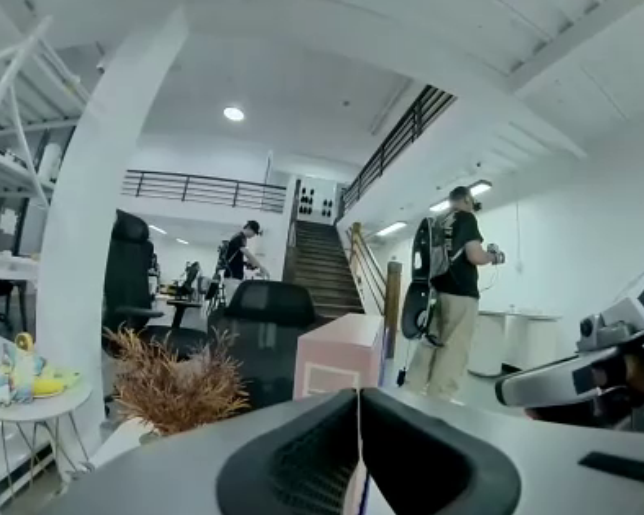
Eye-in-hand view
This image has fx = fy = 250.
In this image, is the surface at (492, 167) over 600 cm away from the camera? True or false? False
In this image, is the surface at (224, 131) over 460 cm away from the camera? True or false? True
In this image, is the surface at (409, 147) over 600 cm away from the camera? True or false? False
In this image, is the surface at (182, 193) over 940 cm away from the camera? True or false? False
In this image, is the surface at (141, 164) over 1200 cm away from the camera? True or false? False
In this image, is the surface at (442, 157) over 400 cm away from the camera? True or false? False
